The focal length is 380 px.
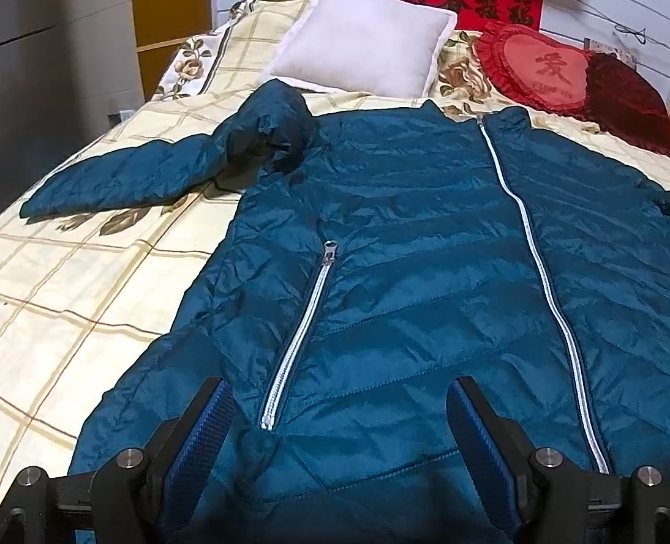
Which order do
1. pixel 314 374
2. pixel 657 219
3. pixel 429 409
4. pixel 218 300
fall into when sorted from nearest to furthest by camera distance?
pixel 429 409
pixel 314 374
pixel 218 300
pixel 657 219

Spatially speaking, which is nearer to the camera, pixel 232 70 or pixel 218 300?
pixel 218 300

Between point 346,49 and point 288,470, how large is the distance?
2.884 feet

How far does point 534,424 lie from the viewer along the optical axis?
16.9cm

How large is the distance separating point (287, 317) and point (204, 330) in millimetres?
54

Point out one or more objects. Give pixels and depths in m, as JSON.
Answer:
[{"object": "bed", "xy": [35, 301], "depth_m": 0.275}, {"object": "red heart cushion", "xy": [543, 63], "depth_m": 0.925}, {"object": "white pillow", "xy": [365, 38], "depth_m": 0.780}, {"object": "large teal quilted jacket", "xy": [402, 271], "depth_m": 0.265}]

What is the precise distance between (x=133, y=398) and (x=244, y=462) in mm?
68

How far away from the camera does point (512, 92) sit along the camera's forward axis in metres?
0.984

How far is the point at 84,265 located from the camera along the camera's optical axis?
0.317m

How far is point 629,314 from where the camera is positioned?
0.223 m

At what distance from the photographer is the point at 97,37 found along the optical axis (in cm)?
111.4

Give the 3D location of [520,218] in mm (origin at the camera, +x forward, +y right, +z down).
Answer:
(334, 180, -53)

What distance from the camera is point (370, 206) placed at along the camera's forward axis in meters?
0.340

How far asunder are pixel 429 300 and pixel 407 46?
79.5cm

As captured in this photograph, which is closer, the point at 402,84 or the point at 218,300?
the point at 218,300

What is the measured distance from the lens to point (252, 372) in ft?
0.654

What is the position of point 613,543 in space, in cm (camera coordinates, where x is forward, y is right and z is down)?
(5.0, 6.3, 6.1)

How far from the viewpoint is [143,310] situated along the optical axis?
0.270m
